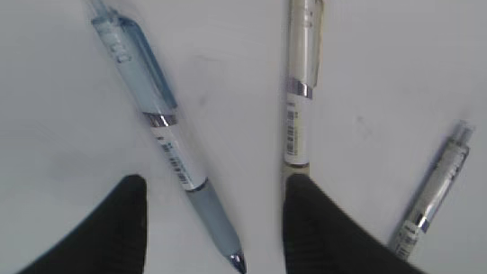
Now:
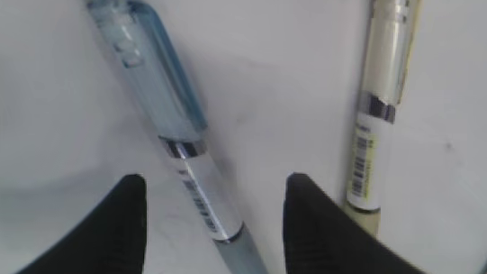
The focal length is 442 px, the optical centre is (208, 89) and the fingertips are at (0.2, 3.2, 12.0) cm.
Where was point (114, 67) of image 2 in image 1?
[110, 64]
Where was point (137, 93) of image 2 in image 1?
[126, 81]
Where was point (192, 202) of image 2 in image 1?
[168, 161]
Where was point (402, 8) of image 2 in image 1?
[308, 17]
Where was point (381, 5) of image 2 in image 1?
[295, 16]
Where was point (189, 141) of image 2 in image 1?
[164, 115]
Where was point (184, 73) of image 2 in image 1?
[159, 66]
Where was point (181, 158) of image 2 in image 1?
[158, 127]
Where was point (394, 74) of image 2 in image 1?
[308, 64]
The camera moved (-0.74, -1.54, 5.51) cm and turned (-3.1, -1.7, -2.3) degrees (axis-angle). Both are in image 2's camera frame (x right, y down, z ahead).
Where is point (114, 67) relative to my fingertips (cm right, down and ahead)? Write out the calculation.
Same point in image 1: (110, 64)
Lens distortion: small
Corrected for the turn = (110, 64) rotated by (3.1, 1.7, 2.3) degrees = (125, 36)
Parallax in y = 36 − 67 = -31 px
Pixels from centre = 36 − 89 = -53 px
Depth = (focal length × move down − pixels from centre × move ahead) / parallax = (442 × (-1.54) − (-53) × 5.51) / (-31) = (-680.68 − (-292.03)) / (-31) = -388.65 / (-31) = 12.5 cm
Right of the camera = (x − centre x) × depth / focal length = (114 − 208) × 12.5 / 442 = -2.7 cm
Down from the camera = (y − centre y) × depth / focal length = (67 − 89) × 12.5 / 442 = -0.6 cm
Offset = (right, down, depth) − fingertips = (-2.7, -0.6, 12.5) − (0.2, 3.2, 12.0) = (-2.9, -3.8, 0.5) cm
Between the fingers? no
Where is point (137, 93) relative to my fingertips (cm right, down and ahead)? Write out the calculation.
Same point in image 1: (126, 81)
Lens distortion: small
Corrected for the turn = (126, 81) rotated by (3.1, 1.7, 2.3) degrees = (140, 54)
Parallax in y = 54 − 93 = -39 px
Pixels from centre = 54 − 89 = -35 px
Depth = (focal length × move down − pixels from centre × move ahead) / parallax = (442 × (-1.54) − (-35) × 5.51) / (-39) = (-680.68 − (-192.85)) / (-39) = -487.83 / (-39) = 12.5 cm
Right of the camera = (x − centre x) × depth / focal length = (137 − 208) × 12.5 / 442 = -2.0 cm
Down from the camera = (y − centre y) × depth / focal length = (93 − 89) × 12.5 / 442 = 0.1 cm
Offset = (right, down, depth) − fingertips = (-2.0, 0.1, 12.5) − (0.2, 3.2, 12.0) = (-2.2, -3.1, 0.5) cm
Between the fingers? no
